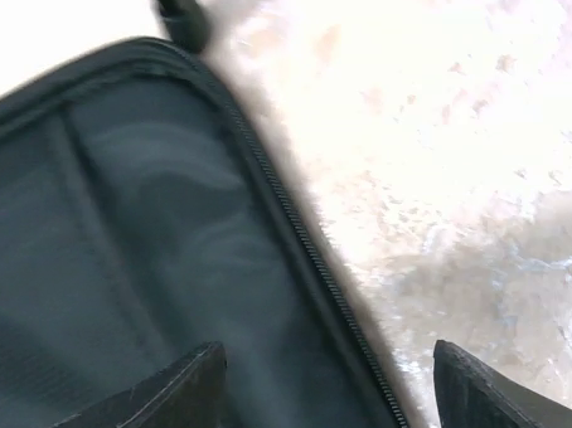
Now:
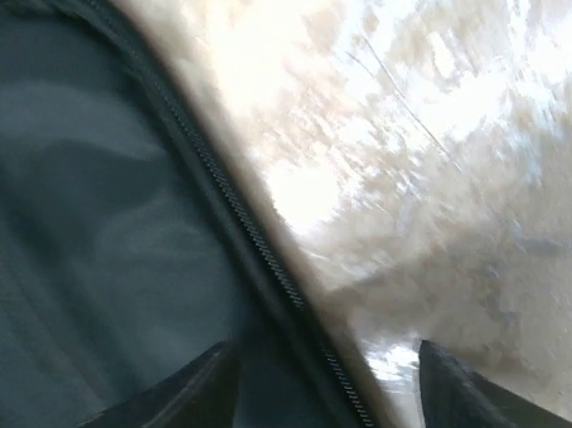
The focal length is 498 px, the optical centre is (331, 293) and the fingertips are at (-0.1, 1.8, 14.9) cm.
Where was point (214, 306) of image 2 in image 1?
[273, 306]
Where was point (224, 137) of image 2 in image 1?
[291, 175]
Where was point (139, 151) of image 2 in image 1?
[223, 182]
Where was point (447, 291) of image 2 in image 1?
[460, 299]
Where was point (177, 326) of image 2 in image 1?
[240, 322]
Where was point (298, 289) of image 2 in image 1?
[343, 296]
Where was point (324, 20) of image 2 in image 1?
[377, 95]
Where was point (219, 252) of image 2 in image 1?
[281, 264]
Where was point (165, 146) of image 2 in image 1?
[245, 179]
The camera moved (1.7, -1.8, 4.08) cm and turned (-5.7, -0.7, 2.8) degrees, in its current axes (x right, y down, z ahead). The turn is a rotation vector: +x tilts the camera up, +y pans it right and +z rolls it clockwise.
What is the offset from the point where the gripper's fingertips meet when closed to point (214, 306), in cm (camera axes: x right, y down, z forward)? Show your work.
In image 1: (273, 306)
Lens distortion: small
With the camera's turn undone = (273, 306) rotated by (5.7, 0.7, -2.8) degrees = (279, 259)
Disparity in x = 279 - 214 = 65 px
Pixels from centre = 279 - 331 = -52 px
Depth = (focal length × move right - pixels from centre × move ahead) / disparity = (498 × 1.7 - (-52) × 4.08) / 65 = (846.6 - (-212.16)) / 65 = 1058.76 / 65 = 16.3 cm
Right of the camera = (x - centre x) × depth / focal length = (214 - 331) × 16.3 / 498 = -3.8 cm
Down from the camera = (y - centre y) × depth / focal length = (306 - 293) × 16.3 / 498 = 0.4 cm
From the fingertips = (right, down, depth) - fingertips = (-3.8, 0.4, 16.3) - (-0.1, 1.8, 14.9) = (-3.7, -1.4, 1.4) cm
Between the fingers? no
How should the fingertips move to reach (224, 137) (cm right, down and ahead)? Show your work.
In image 1: (291, 175)
Lens distortion: small
With the camera's turn undone = (291, 175) rotated by (5.7, 0.7, -2.8) degrees = (289, 123)
Disparity in x = 289 - 224 = 65 px
Pixels from centre = 289 - 331 = -42 px
Depth = (focal length × move right - pixels from centre × move ahead) / disparity = (498 × 1.7 - (-42) × 4.08) / 65 = (846.6 - (-171.36)) / 65 = 1017.96 / 65 = 15.7 cm
Right of the camera = (x - centre x) × depth / focal length = (224 - 331) × 15.7 / 498 = -3.4 cm
Down from the camera = (y - centre y) × depth / focal length = (137 - 293) × 15.7 / 498 = -4.9 cm
From the fingertips = (right, down, depth) - fingertips = (-3.4, -4.9, 15.7) - (-0.1, 1.8, 14.9) = (-3.3, -6.7, 0.8) cm
Between the fingers? no
